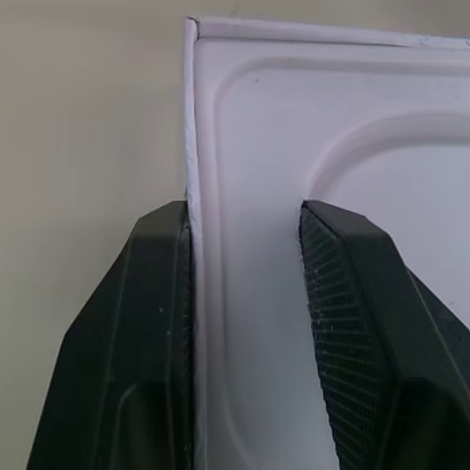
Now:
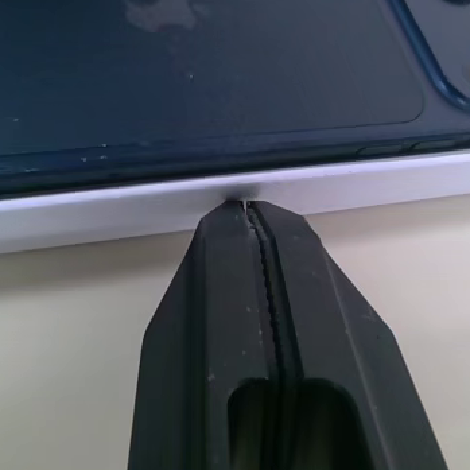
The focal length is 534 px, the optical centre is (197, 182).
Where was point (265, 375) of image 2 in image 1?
on the gripper
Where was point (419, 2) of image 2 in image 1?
out of view
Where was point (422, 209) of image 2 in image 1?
out of view
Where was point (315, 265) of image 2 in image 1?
on the gripper
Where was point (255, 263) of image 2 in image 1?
on the gripper
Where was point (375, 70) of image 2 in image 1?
out of view
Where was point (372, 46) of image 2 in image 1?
out of view
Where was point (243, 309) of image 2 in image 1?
on the gripper
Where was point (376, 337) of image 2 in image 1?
on the gripper
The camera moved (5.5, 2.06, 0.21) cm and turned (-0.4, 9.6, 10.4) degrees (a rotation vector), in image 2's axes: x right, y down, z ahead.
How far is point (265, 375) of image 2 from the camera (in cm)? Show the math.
In image 1: it moves with the camera, so can't triangulate
Depth by eye ≈ 5.7 cm
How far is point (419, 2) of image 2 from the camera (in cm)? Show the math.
In image 1: out of view, so can't triangulate
Depth by eye ≈ 13.8 cm
